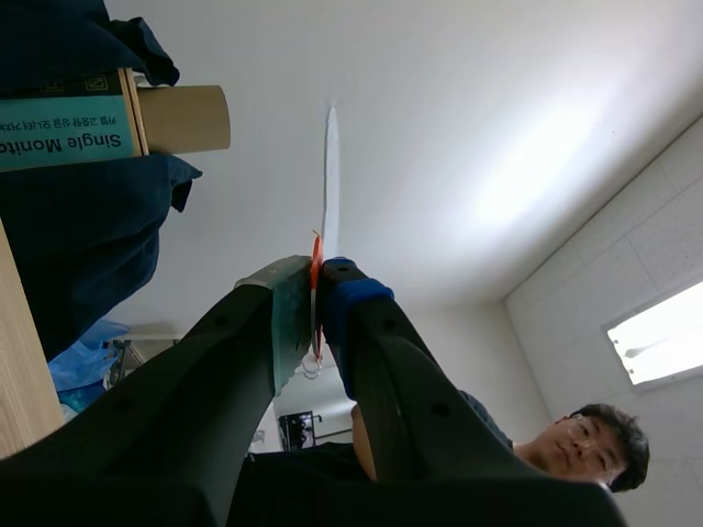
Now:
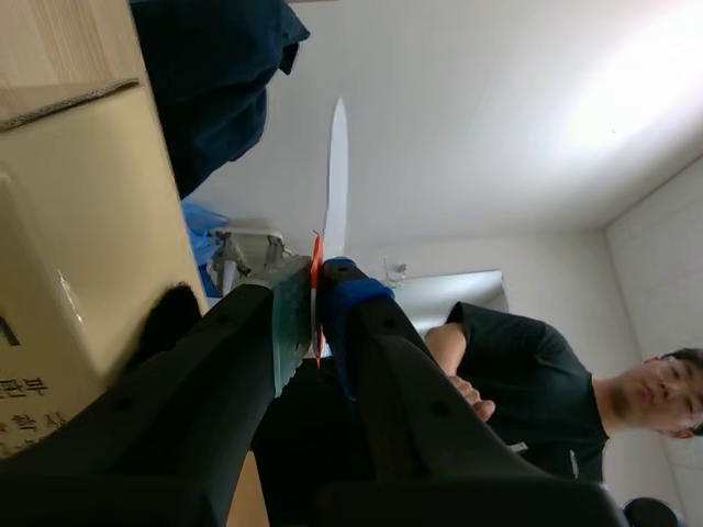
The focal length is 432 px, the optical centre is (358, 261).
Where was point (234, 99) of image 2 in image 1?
[119, 251]
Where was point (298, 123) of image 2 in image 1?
[201, 229]
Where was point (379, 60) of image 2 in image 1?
[279, 171]
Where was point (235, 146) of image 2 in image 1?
[124, 290]
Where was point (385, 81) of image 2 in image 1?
[286, 189]
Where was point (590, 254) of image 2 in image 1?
[495, 326]
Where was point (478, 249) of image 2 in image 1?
hidden
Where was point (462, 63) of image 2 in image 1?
[358, 171]
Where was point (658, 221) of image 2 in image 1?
[547, 293]
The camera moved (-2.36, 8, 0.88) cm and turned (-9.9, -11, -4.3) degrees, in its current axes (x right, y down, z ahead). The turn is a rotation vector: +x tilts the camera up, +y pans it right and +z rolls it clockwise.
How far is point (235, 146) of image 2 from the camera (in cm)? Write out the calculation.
Same point in image 1: (124, 290)
Lens distortion: small
With the camera's turn undone = (124, 290) rotated by (9.9, 11, 4.3) degrees = (223, 202)
Parallax in y = 202 - 146 = 56 px
Pixels from centre = 202 - 261 = -59 px
Depth = (focal length · move down - pixels from centre · move ahead) / parallax = (432 · 8 - (-59) · 0.88) / 56 = (3456 - (-51.92)) / 56 = 3507.92 / 56 = 62.6 cm
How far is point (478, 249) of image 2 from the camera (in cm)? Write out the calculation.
Same point in image 1: hidden, so can't triangulate
Estimated depth ≈ 255.5 cm
